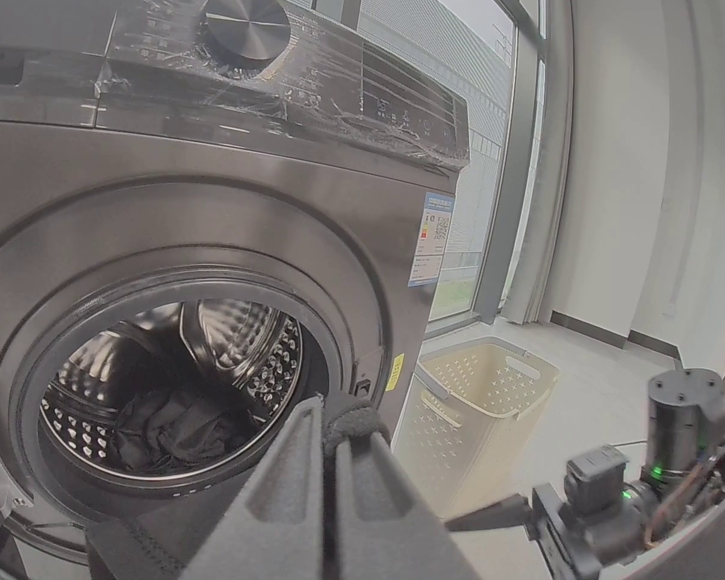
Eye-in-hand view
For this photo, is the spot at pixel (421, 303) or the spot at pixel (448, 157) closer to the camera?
The spot at pixel (448, 157)
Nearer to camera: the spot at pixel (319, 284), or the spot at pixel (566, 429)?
The spot at pixel (319, 284)
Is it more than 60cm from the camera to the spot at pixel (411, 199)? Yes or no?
No
